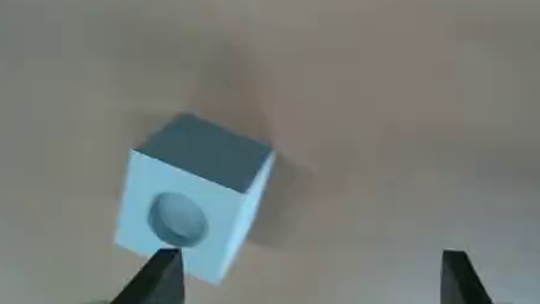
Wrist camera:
left or right to line up w/ the grey block near (191, 198)?
Left
How far forward is the grey block near (191, 198), measured from the fingertips along where the gripper points, in mm?
191 millimeters
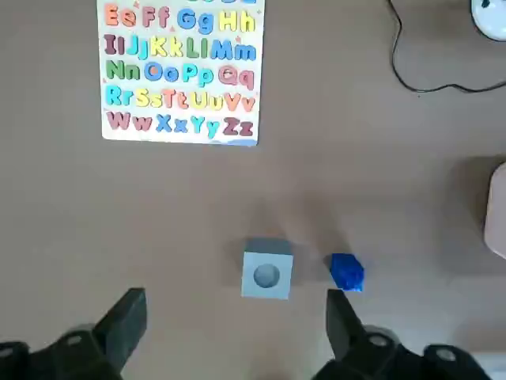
left or right to line up w/ the block?
Right
How far forward is the block, measured from the fingertips along where the gripper points, in mm?
411 millimeters
